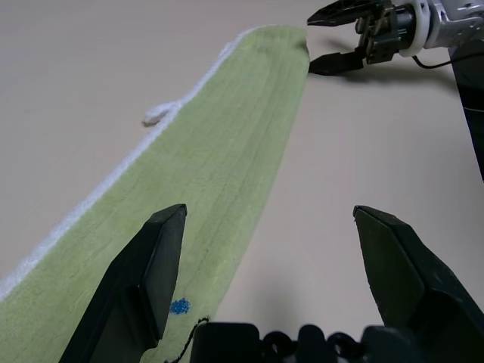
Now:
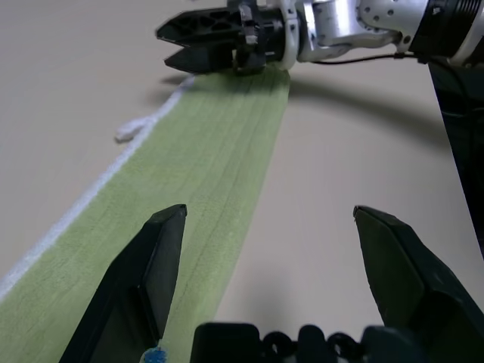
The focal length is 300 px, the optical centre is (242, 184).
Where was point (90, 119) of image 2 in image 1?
[121, 104]
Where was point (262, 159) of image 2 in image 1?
[280, 142]
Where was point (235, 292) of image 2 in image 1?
[251, 259]
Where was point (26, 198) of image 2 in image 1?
[65, 172]
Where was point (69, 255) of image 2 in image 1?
[103, 219]
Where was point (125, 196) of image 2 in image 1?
[153, 171]
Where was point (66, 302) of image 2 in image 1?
[100, 258]
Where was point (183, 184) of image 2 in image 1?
[205, 162]
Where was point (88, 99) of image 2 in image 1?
[119, 86]
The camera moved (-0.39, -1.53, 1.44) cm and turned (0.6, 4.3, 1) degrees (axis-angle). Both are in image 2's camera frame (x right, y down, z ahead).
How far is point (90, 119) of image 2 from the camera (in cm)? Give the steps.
Same point in image 1: (121, 104)
Lens distortion: small
Corrected for the turn = (121, 104) rotated by (-0.6, -4.3, -1) degrees = (93, 107)
Disparity in y = 107 - 119 = -12 px
Pixels from centre = 107 - 184 = -77 px
Depth = (focal length × move down - pixels from centre × move ahead) / disparity = (300 × (-1.53) - (-77) × 1.44) / (-12) = (-459 - (-110.88)) / (-12) = -348.12 / (-12) = 29.0 cm
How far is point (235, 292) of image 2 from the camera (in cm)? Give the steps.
Same point in image 1: (251, 259)
Lens distortion: small
Corrected for the turn = (251, 259) rotated by (-0.6, -4.3, -1) degrees = (230, 262)
Disparity in y = 262 - 292 = -30 px
Pixels from centre = 262 - 184 = 78 px
Depth = (focal length × move down - pixels from centre × move ahead) / disparity = (300 × (-1.53) - 78 × 1.44) / (-30) = (-459 - 112.32) / (-30) = -571.32 / (-30) = 19.0 cm
